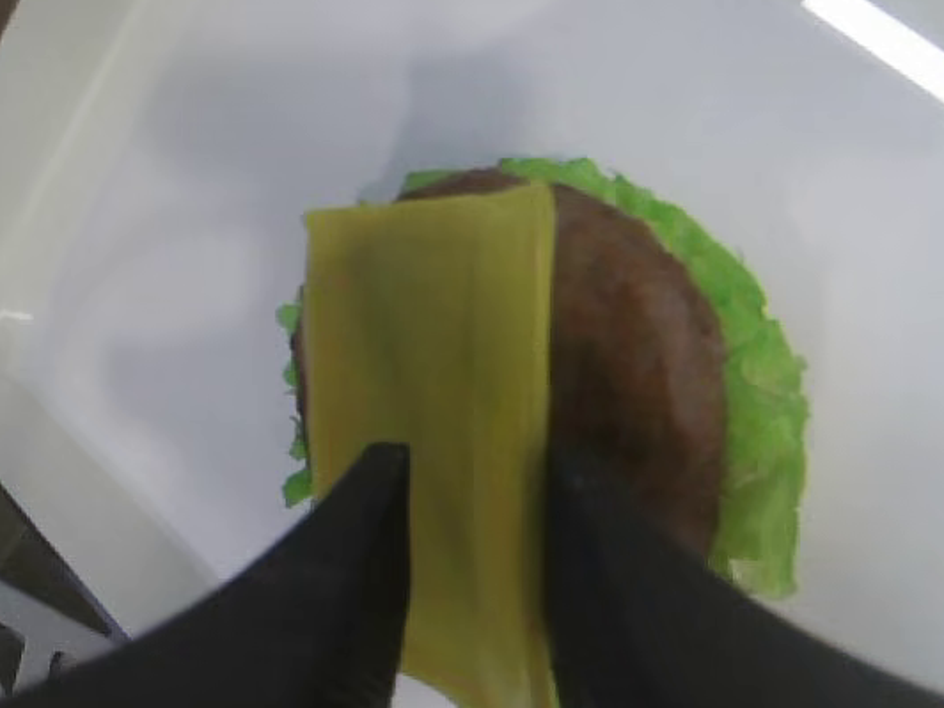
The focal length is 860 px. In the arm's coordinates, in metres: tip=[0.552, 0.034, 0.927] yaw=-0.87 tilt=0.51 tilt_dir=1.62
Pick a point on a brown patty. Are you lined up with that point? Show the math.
Brown patty: pixel (634, 375)
Going straight down, the gripper lands at: (495, 494)
Gap right in the image ≈ 0.014 m
Gap up in the image ≈ 0.015 m
Image right, in the arm's axes = (cos(yaw), sin(yaw)) = (cos(-0.87), sin(-0.87)) = (0.645, -0.764)
Image up, in the arm's axes = (-sin(yaw), cos(yaw)) = (0.764, 0.645)
Move = gap right · image right + gap up · image up = 0.014 · (0.645, -0.764) + 0.015 · (0.764, 0.645) = (0.020, -0.001) m
New position = tip + move = (0.552, 0.034) + (0.020, -0.001) = (0.572, 0.033) m
Distance to move = √(0.020² + (-0.001)²) = 0.02002 m
Lined up (within 0.02 m)? 0.02002 ≥ 0.02, so no
